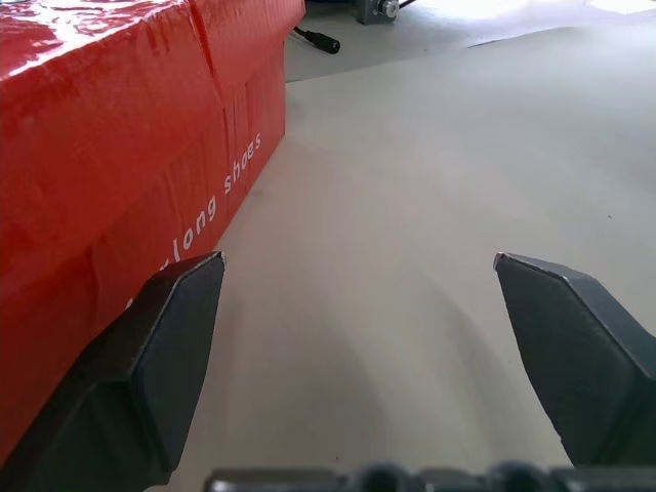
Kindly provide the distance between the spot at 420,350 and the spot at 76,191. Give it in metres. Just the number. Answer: 0.101
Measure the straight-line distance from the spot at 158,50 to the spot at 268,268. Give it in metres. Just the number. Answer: 0.083
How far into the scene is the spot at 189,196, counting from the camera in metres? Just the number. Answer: 0.118
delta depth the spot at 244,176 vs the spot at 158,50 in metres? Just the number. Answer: 0.089
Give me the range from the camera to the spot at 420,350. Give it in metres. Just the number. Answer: 0.125
